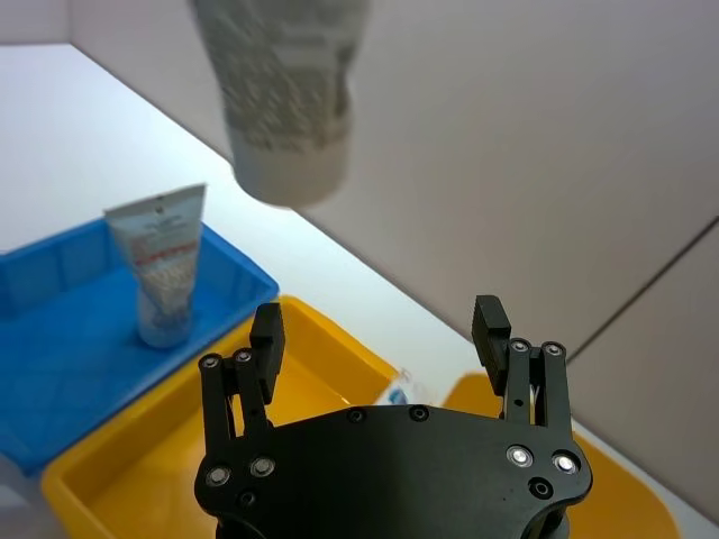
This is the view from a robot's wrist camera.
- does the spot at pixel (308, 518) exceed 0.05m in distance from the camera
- Yes
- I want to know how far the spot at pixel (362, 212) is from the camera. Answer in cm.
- Relative to the camera, the spot at pixel (362, 212) sits at a depth of 57.9cm.
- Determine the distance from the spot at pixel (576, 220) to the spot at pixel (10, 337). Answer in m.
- The spot at pixel (10, 337) lies at a distance from the spot at pixel (576, 220) of about 0.531m.
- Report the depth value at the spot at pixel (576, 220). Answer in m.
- From the lens, the spot at pixel (576, 220) is about 0.424m away.
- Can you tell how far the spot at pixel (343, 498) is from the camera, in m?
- In camera coordinates, the spot at pixel (343, 498) has a depth of 0.098m.
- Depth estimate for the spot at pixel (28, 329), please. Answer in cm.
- From the lens, the spot at pixel (28, 329) is about 39.7cm away.
